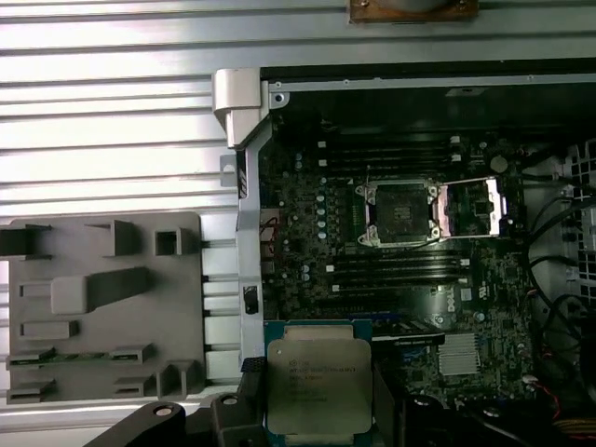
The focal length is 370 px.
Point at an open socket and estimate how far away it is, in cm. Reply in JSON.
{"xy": [400, 212], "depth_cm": 41.4}
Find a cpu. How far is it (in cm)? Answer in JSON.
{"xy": [318, 392], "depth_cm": 14.9}
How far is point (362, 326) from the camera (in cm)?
16.0
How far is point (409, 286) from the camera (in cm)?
41.2
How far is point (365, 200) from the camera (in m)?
0.412
